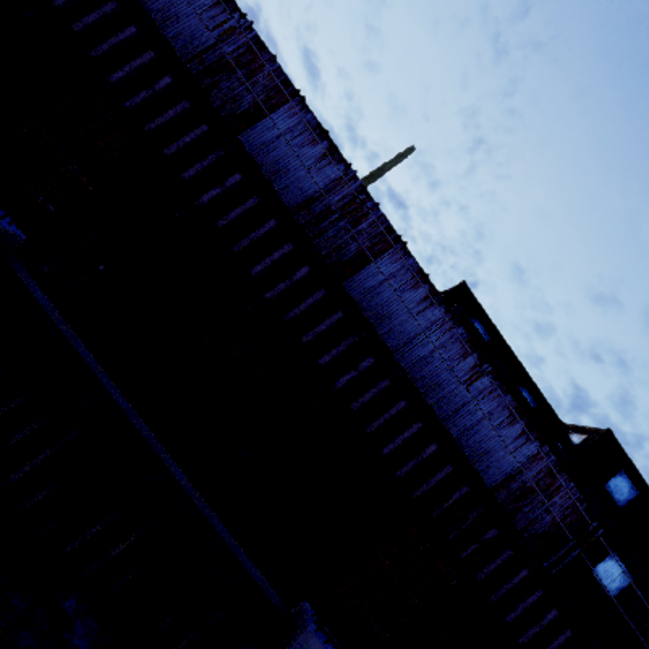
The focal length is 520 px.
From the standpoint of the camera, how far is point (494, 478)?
39.2 feet

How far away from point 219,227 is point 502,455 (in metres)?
8.23

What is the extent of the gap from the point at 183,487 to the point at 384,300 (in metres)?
8.31

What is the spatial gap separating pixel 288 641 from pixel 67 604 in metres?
5.58

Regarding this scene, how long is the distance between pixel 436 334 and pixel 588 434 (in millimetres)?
7334

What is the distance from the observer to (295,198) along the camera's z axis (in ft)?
39.8

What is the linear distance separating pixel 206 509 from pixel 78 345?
73.5 inches

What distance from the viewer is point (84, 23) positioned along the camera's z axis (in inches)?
373

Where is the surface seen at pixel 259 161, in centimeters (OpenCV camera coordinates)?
(-143, -359, 1212)

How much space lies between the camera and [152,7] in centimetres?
1223

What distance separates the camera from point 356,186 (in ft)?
40.4

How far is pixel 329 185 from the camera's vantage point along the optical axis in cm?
1226

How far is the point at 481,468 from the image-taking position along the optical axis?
11.9m

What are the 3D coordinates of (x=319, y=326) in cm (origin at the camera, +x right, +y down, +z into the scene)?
(-7, 7, 936)

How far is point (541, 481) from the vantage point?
39.6 ft

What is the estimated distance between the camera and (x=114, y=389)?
15.4ft

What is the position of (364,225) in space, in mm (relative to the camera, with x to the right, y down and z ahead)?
(956, -2209, 12258)
